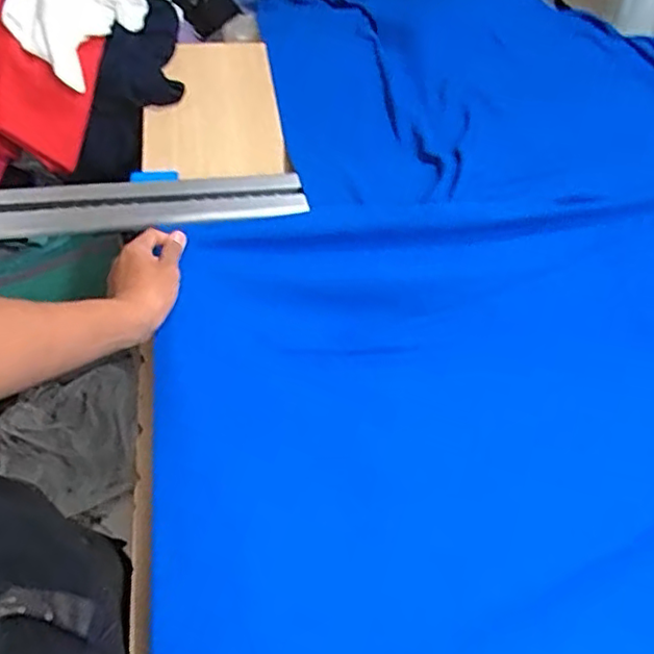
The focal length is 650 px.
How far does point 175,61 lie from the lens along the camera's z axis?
109.4cm

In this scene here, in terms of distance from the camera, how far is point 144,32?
109.3cm

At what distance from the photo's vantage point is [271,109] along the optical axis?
3.420 ft

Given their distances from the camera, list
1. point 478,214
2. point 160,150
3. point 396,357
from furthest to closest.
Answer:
point 160,150
point 478,214
point 396,357

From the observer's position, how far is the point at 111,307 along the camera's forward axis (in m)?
0.64

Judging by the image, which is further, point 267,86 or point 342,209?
point 267,86

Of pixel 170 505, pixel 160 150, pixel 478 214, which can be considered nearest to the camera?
pixel 170 505

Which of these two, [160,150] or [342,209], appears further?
[160,150]

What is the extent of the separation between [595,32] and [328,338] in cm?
104.9

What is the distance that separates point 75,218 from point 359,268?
1.299ft

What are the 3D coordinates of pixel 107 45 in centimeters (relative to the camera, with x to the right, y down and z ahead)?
(-36.4, -46.8, 105.6)

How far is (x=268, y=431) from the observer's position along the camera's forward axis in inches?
29.72

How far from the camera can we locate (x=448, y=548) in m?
0.72

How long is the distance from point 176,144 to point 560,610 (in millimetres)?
824

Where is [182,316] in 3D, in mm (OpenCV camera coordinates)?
(-170, -14, 773)

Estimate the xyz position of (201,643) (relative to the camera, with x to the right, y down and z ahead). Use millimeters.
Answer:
(-119, 300, 651)

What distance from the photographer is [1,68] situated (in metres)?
1.01

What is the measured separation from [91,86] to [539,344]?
2.595ft

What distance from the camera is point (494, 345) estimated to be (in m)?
0.79

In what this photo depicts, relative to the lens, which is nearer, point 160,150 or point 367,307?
point 367,307

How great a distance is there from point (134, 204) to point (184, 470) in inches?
14.86

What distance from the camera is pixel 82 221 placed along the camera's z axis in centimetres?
88.8

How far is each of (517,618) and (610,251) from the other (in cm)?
49.3
